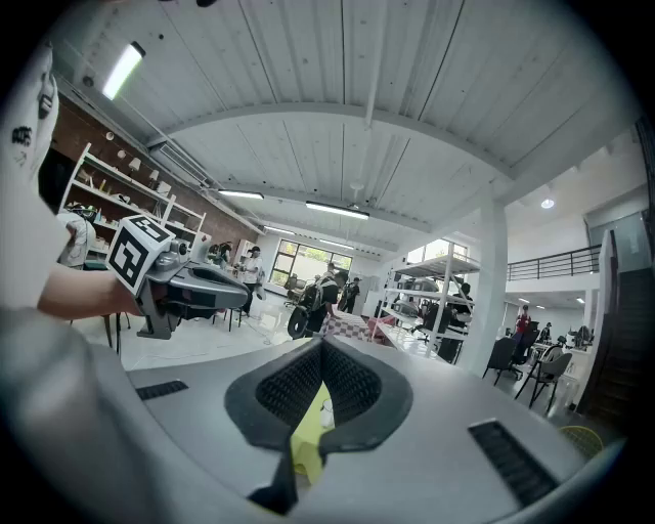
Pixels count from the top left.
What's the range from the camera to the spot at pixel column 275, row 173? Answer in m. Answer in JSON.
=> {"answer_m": 2.64}
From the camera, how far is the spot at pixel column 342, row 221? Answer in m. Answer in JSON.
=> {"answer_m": 4.03}
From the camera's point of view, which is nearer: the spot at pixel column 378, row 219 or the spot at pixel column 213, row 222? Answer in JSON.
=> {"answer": "spot at pixel column 378, row 219"}
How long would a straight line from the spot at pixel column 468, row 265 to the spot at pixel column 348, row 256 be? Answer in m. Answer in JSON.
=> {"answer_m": 3.47}
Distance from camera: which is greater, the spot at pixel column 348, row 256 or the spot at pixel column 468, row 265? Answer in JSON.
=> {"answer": "spot at pixel column 348, row 256"}
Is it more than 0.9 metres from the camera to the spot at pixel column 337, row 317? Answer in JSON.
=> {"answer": true}
